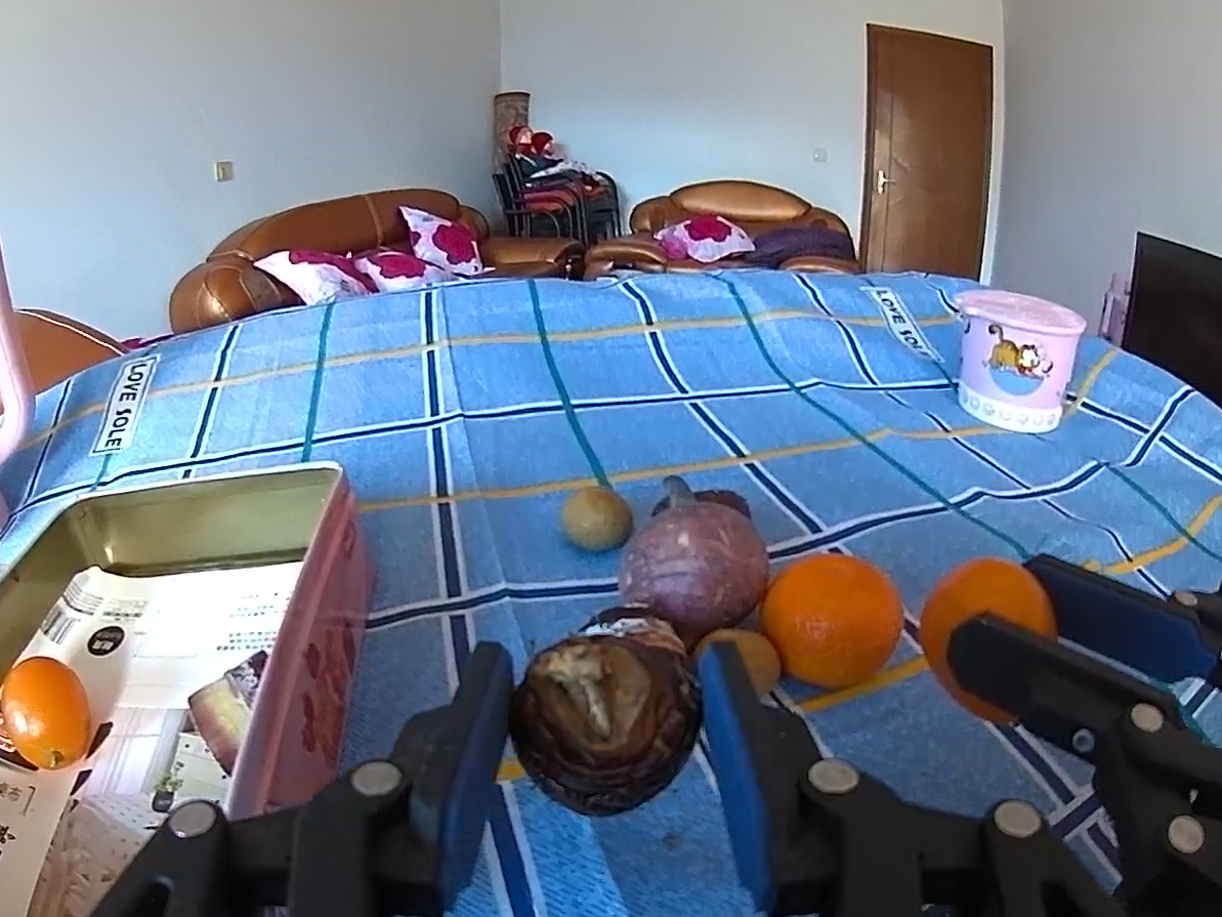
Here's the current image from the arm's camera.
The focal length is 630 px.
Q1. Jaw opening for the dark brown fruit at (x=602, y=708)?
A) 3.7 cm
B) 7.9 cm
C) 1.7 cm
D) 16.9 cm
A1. A)

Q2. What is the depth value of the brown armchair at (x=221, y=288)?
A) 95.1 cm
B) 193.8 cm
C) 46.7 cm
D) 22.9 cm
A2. B)

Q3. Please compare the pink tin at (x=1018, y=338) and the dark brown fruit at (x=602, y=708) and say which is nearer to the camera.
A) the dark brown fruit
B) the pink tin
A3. A)

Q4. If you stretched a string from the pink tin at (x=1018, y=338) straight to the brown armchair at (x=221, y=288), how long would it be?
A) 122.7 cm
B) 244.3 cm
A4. B)

